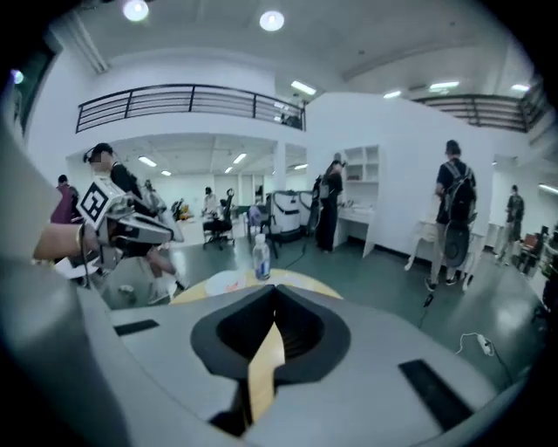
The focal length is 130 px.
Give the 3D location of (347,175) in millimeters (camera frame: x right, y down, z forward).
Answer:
(1436, -908, 2415)

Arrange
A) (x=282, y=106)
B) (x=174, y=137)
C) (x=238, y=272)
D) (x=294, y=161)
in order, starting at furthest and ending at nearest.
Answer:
1. (x=294, y=161)
2. (x=282, y=106)
3. (x=174, y=137)
4. (x=238, y=272)

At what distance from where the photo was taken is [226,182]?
5.029 m

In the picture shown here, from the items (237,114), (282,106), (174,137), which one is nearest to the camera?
(174,137)

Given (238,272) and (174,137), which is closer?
(238,272)

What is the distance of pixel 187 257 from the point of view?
6.816 feet

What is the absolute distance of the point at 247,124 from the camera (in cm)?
257.0

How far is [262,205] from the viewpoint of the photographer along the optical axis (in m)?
2.589

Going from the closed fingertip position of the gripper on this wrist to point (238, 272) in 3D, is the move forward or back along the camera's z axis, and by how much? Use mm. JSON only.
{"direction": "forward", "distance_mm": 391}

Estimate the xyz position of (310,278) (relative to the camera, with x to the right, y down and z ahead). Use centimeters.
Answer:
(12.7, 22.1, 46.2)

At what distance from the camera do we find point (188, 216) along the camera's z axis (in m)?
4.526

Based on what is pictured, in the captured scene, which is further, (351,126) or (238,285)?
(351,126)

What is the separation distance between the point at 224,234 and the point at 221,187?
2829 mm

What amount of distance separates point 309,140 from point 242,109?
1.875m

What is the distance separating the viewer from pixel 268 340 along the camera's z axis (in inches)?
9.56

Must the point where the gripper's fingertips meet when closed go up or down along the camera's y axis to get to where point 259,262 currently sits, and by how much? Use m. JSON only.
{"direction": "down", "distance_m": 0.095}

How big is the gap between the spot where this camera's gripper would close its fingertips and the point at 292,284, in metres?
0.370

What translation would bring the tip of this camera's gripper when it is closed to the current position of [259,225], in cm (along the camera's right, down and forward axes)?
(-27.3, 3.1, 194.3)

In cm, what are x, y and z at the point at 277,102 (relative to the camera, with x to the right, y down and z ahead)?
(1.6, -330.2, 294.4)

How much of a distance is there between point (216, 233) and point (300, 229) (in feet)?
6.116

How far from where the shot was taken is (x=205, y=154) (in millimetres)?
3602

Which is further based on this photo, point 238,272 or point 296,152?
point 296,152

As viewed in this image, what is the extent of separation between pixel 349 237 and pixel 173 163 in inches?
236.35

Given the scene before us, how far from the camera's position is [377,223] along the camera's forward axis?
2047mm

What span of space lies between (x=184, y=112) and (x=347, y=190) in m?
3.911

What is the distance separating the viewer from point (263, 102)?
2776 millimetres

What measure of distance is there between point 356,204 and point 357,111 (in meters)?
1.929
